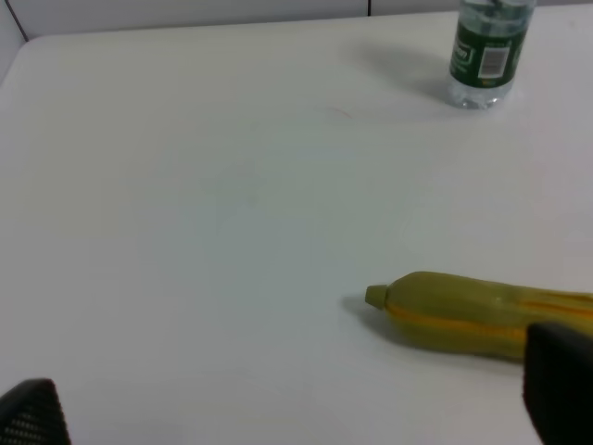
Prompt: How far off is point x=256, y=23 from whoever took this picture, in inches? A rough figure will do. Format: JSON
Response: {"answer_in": 27}

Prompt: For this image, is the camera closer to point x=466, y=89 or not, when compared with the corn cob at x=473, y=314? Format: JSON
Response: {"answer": false}

